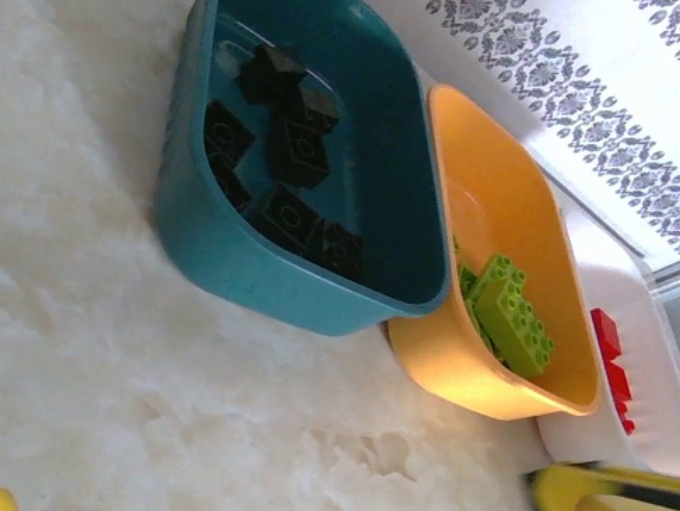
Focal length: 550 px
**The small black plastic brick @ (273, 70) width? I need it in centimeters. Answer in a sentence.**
The width of the small black plastic brick @ (273, 70) is 2.8 centimeters.

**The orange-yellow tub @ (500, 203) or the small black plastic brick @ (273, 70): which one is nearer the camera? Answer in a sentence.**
Between the orange-yellow tub @ (500, 203) and the small black plastic brick @ (273, 70), the lens is nearest to the small black plastic brick.

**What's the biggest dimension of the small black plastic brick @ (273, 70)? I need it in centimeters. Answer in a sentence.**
The overall length of the small black plastic brick @ (273, 70) works out to 4.4 centimeters.

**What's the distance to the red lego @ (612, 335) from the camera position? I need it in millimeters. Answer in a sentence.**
Relative to the camera, the red lego @ (612, 335) sits at a depth of 517 millimeters.

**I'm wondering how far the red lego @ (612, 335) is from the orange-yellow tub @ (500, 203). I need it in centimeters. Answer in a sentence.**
The segment joining the orange-yellow tub @ (500, 203) and the red lego @ (612, 335) has a length of 16.9 centimeters.

